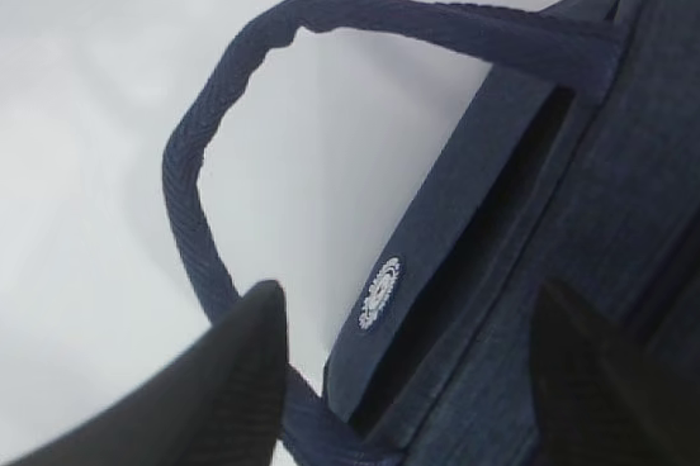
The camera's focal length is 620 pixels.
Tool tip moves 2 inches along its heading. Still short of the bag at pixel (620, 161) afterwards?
Nope.

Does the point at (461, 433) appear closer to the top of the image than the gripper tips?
Nope.

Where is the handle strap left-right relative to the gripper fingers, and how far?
1.4 inches to the right.

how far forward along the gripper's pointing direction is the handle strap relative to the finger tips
1.6 inches.

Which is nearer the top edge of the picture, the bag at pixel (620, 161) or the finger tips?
The bag at pixel (620, 161).

